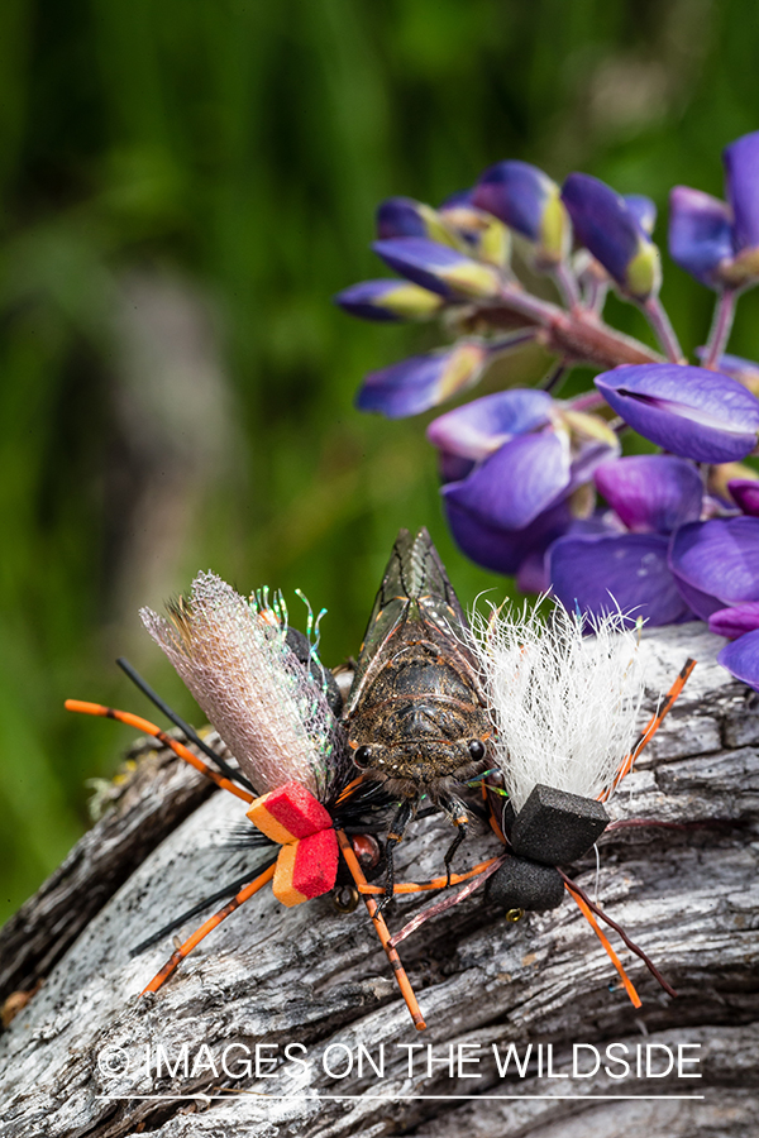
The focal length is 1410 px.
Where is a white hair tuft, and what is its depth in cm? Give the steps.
Location: (559, 697)
Edges: (544, 598), (574, 793)
Apparent size = √((574 - 544)² + (793 - 598)²) = 197 px
Actual size ≈ 1.9 cm
Distance = focal length × actual size / apparent size = 1410 × 1.9 / 197 = 13.6 cm
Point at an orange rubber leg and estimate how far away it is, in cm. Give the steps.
Location: (382, 933)
Edges: (339, 830), (423, 1029)
Apparent size = √((423 - 339)² + (1029 - 830)²) = 216 px
Actual size ≈ 1.9 cm
Distance = focal length × actual size / apparent size = 1410 × 1.9 / 216 = 12.4 cm
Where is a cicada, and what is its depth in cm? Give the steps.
Location: (419, 696)
Edges: (406, 531), (449, 878)
Apparent size = √((449 - 406)² + (878 - 531)²) = 350 px
Actual size ≈ 3.2 cm
Distance = focal length × actual size / apparent size = 1410 × 3.2 / 350 = 12.9 cm
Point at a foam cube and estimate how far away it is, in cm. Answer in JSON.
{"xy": [557, 826], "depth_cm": 12.7}
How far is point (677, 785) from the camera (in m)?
0.144
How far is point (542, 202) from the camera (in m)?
0.173
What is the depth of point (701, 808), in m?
0.143
